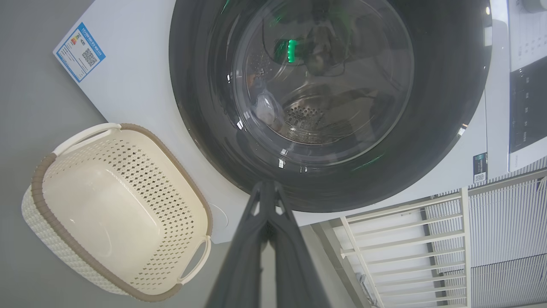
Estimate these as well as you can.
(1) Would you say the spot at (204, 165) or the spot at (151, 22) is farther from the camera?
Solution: spot at (204, 165)
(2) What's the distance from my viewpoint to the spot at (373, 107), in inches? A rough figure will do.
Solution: 15
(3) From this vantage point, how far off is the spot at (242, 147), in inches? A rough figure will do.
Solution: 17
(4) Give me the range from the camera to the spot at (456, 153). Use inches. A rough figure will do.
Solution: 15
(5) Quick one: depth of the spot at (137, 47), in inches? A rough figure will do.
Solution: 15
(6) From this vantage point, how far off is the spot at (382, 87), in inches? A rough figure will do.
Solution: 14
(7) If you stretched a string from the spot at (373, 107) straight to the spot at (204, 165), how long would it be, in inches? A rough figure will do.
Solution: 15
